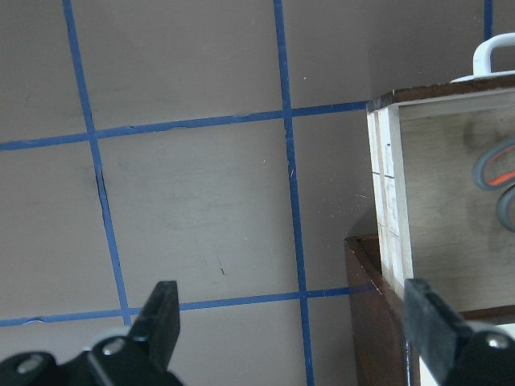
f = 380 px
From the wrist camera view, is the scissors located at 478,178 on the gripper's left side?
No.
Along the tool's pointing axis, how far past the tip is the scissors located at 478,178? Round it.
The approach depth from the fingertips to the scissors located at 478,178 is about 19 cm.
